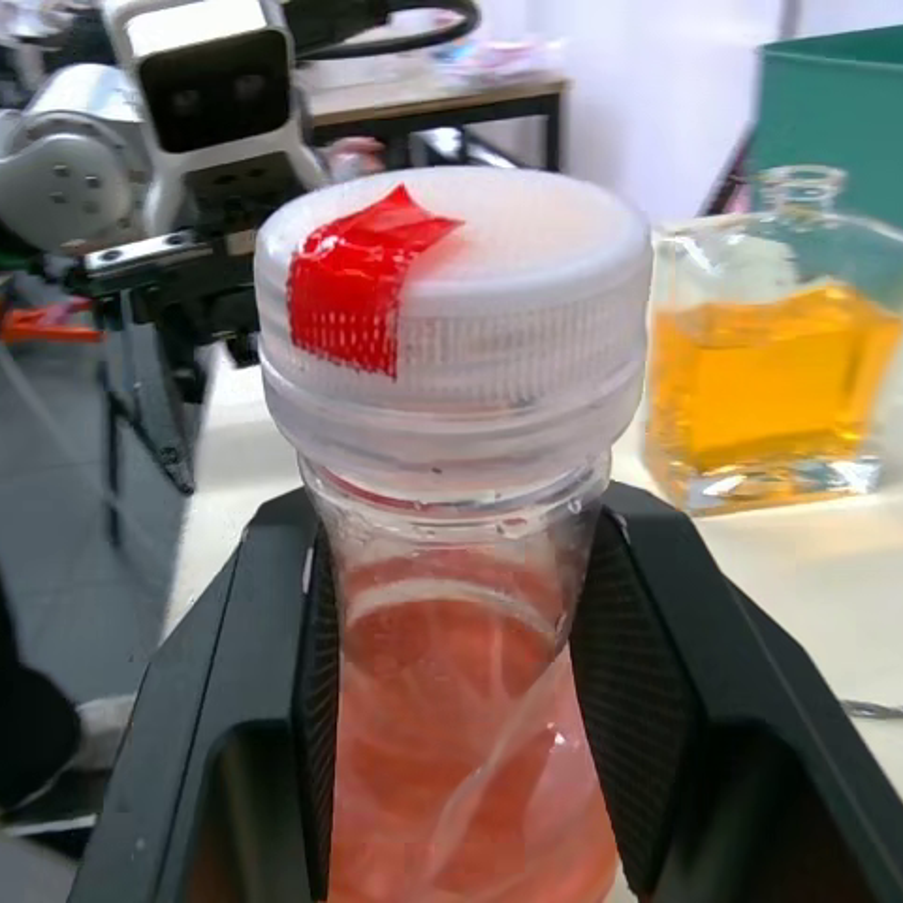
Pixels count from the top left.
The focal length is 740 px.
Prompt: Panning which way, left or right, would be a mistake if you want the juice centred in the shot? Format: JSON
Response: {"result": "left"}

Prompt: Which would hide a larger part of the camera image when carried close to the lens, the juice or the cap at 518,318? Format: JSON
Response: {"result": "the juice"}

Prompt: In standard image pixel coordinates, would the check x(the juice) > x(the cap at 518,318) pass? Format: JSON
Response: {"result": "yes"}

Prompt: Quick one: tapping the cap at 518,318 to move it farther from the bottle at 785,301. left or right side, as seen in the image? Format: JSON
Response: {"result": "right"}

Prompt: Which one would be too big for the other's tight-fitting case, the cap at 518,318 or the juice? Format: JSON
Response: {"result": "the juice"}

